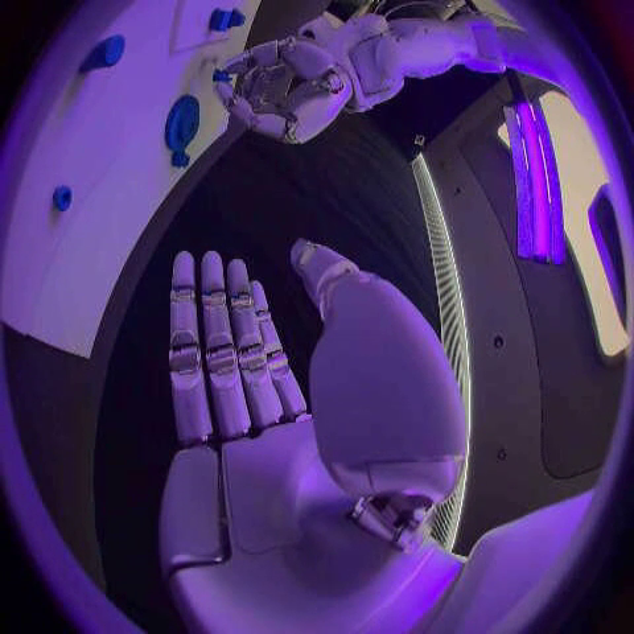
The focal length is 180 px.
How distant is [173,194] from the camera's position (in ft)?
0.677

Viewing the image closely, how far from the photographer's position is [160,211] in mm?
191

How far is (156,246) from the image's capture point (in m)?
0.212

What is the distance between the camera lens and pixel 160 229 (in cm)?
20.9

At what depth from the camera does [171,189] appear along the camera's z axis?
192mm
